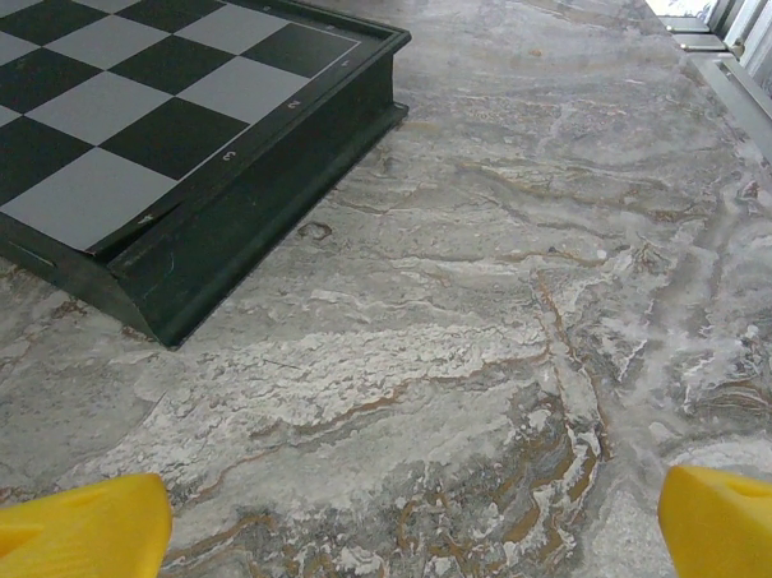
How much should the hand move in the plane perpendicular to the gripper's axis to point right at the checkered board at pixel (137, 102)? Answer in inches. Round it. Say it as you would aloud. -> left: four inches / up: two inches
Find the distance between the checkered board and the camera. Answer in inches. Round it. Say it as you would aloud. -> eight inches
